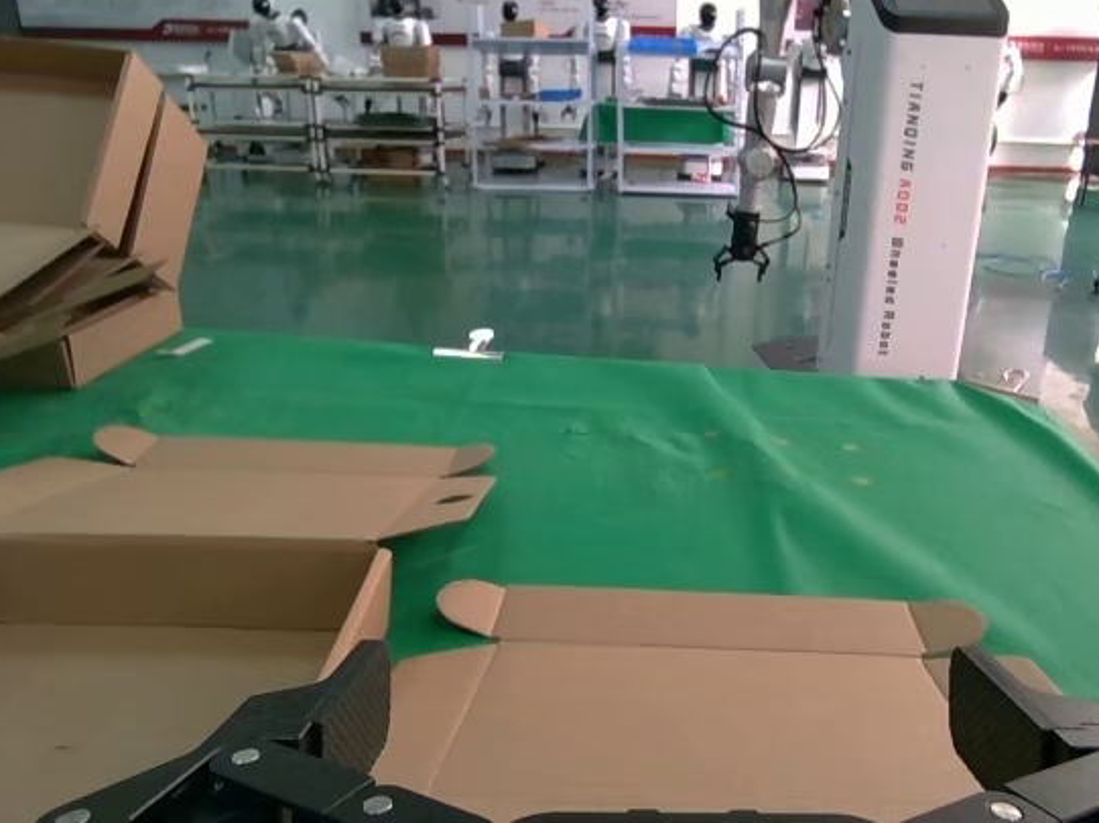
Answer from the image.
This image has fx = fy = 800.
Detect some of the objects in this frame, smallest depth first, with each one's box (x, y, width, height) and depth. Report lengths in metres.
- brown cardboard box: [374, 581, 611, 240]; 0.389 m
- white metal clip: [433, 327, 71, 35]; 0.883 m
- white metal shelf: [611, 41, 137, 156]; 5.686 m
- brown cardboard box: [380, 45, 63, 36]; 5.761 m
- brown cardboard box: [272, 51, 51, 26]; 5.826 m
- brown cardboard box: [500, 20, 53, 19]; 5.839 m
- white metal shelf: [465, 8, 136, 185]; 6.049 m
- brown cardboard box: [362, 146, 56, 25]; 6.062 m

